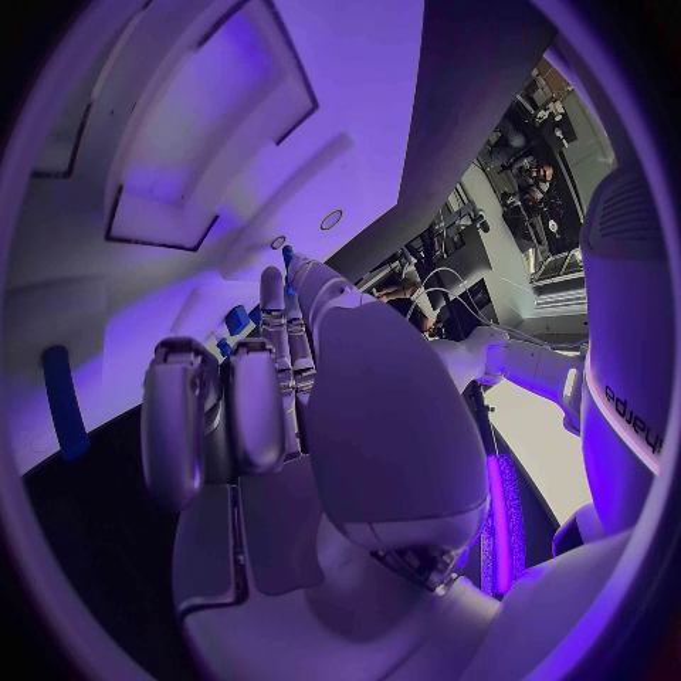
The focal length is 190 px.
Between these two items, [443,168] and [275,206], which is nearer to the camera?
[275,206]

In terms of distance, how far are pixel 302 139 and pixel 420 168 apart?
0.565 ft

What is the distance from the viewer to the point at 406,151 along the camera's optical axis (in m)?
0.129

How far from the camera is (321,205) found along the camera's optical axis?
125mm

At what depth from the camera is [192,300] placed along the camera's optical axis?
0.383 ft

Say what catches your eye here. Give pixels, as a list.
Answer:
- blue bar (63,405)

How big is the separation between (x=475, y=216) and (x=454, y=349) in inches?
53.65

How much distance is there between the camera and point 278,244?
136 millimetres

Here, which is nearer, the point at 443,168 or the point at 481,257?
the point at 443,168

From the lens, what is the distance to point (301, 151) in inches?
3.08

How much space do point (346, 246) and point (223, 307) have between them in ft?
0.603

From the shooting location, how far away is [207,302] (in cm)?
13.1

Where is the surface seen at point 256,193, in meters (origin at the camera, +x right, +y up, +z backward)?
(-0.042, 0.062, -0.085)

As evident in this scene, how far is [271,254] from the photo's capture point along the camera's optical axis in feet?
0.466

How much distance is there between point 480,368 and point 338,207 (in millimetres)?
428

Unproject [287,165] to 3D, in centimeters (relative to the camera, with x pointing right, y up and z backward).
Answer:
(-2.5, 7.3, -8.1)

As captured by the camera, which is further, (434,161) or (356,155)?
(434,161)

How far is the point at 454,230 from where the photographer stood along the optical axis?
126.3cm
